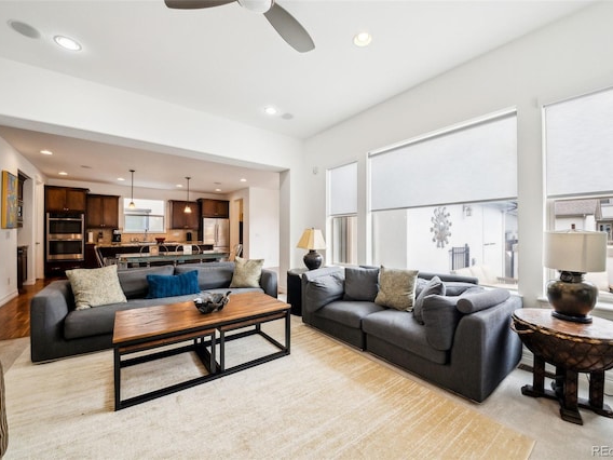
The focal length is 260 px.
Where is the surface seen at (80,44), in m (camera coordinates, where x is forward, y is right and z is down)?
(2.68, -2.23, -1.83)

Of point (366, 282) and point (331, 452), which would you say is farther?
point (366, 282)

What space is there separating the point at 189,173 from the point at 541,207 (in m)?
7.35

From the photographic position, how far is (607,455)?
1.43 meters

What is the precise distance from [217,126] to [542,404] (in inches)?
195

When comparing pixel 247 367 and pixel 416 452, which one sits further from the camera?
pixel 247 367

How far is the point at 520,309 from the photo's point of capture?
2.17 m

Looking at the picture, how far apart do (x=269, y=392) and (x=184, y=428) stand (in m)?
0.62

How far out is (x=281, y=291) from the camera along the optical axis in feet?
18.1

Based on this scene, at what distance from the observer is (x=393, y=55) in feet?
8.95

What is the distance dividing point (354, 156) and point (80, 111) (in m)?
3.64

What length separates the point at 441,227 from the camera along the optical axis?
13.7 ft

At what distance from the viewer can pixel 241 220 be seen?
1030cm

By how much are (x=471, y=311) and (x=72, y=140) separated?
634 centimetres

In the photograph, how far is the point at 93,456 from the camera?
5.06 ft

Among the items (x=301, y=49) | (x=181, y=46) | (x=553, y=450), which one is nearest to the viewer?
(x=553, y=450)

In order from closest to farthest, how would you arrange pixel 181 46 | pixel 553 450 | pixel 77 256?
pixel 553 450
pixel 181 46
pixel 77 256

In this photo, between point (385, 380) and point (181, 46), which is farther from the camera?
point (181, 46)

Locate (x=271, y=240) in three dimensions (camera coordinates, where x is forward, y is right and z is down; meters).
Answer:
(9.90, -1.29, 0.38)

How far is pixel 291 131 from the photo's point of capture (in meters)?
4.86

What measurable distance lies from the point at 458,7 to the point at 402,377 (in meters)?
3.18

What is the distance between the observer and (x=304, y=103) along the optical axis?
3.81 m

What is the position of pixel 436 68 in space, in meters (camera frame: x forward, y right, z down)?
(2.95, 1.50, -1.85)
